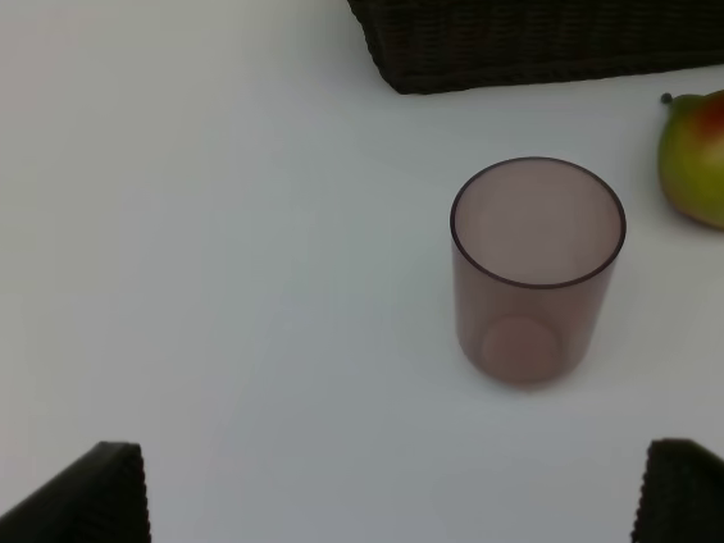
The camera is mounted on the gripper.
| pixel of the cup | (538,274) |
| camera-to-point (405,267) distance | 401 mm |
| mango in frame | True |
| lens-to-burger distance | Not in the image |
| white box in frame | False |
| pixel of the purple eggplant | Not in this picture |
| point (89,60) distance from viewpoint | 517 mm |
